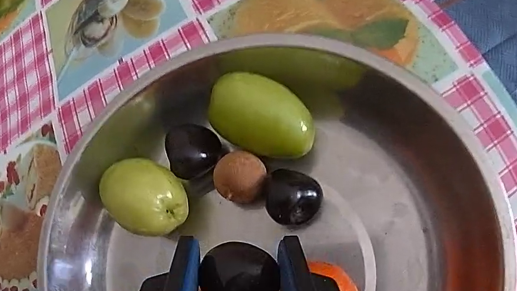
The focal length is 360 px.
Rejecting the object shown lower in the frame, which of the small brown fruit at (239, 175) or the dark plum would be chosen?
the small brown fruit
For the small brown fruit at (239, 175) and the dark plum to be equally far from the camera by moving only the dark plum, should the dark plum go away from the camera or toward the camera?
away from the camera
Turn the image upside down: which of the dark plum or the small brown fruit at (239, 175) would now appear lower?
the small brown fruit
